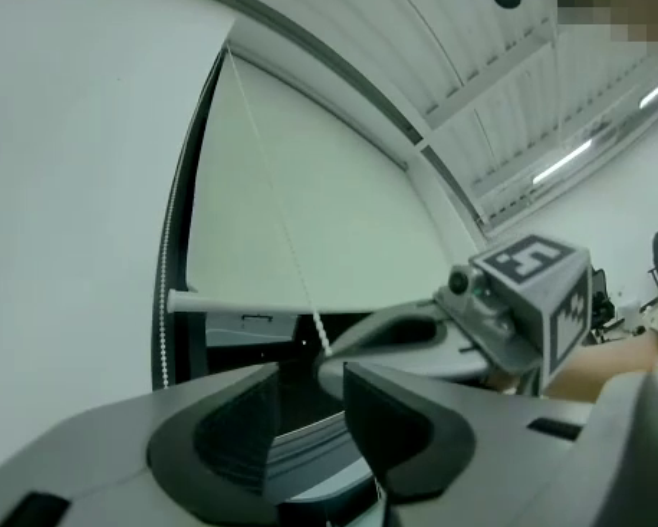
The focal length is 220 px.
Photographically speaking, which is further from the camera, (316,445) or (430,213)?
(430,213)

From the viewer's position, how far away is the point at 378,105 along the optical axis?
47.20 inches

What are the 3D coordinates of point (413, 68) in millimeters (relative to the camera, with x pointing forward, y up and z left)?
(1109, 1309, -593)

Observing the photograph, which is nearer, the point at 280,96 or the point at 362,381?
the point at 362,381

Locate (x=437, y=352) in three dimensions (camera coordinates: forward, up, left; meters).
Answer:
(0.119, -0.054, -0.066)

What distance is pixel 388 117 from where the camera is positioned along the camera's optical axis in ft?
4.246

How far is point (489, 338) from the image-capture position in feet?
0.376

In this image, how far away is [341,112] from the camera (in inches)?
40.14

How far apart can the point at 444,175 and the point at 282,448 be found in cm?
242.1

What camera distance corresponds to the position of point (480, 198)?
2.410 meters

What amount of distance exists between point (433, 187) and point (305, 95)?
104.0 centimetres

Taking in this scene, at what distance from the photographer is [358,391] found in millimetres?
86

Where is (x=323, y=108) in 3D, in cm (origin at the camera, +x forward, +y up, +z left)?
(96.3, 79.9, 1.5)

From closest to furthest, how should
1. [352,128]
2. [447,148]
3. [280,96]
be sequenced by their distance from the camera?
[280,96] → [352,128] → [447,148]

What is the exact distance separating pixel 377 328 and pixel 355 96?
50.07 inches

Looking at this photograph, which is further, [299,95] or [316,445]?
[299,95]

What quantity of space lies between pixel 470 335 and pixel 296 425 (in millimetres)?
388

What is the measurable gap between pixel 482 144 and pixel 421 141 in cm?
98.1

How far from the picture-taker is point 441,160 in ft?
5.644

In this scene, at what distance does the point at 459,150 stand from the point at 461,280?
236.4 cm

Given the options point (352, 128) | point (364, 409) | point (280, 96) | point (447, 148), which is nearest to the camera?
point (364, 409)

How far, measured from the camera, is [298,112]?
0.728m

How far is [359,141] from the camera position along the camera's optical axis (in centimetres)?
109.3
